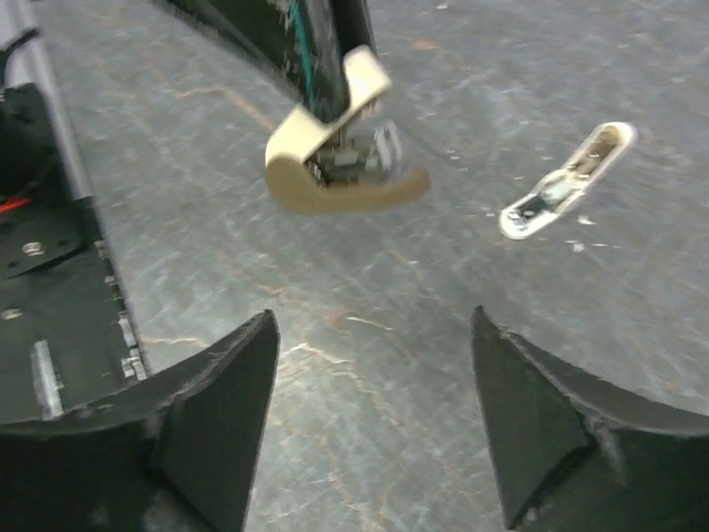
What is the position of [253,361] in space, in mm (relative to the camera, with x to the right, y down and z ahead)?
(-25, 24, 121)

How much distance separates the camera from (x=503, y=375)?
0.111 m

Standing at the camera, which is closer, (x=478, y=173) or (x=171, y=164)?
(x=478, y=173)

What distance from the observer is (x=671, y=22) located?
0.445 m

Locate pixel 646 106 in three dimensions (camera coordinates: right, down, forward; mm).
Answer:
(259, -141, 409)

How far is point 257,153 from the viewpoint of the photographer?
425mm

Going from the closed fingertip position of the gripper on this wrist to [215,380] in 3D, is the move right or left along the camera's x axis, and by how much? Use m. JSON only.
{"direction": "left", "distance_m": 0.033}

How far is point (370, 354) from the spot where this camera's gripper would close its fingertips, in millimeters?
203

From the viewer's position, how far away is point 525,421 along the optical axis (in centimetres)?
9.5

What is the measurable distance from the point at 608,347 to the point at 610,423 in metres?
0.308

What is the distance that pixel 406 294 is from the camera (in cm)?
36.2

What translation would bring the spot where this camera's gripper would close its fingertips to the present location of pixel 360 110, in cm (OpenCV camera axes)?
(-0.4, -7.0, 1.2)

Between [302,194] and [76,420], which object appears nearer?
[76,420]

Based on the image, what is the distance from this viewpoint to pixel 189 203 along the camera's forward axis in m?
0.410

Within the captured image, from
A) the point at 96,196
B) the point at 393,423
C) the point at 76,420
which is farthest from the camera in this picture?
the point at 96,196

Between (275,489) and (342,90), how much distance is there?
0.264 m

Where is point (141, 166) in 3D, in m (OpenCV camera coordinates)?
(-0.187, -0.087, 0.430)

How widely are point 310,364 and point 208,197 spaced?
17.0 cm

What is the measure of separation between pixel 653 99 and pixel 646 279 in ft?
0.585

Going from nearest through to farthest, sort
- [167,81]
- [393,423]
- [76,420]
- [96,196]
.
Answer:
[76,420]
[393,423]
[96,196]
[167,81]

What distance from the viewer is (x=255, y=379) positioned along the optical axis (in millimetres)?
124

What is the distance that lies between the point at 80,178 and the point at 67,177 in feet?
0.033

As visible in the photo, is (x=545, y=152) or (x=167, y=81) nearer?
(x=545, y=152)

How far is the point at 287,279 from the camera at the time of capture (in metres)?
0.375

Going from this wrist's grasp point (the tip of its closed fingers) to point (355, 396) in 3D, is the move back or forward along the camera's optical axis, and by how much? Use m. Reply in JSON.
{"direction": "forward", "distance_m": 0.187}

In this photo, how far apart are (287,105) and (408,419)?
295 mm

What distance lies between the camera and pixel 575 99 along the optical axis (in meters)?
0.419
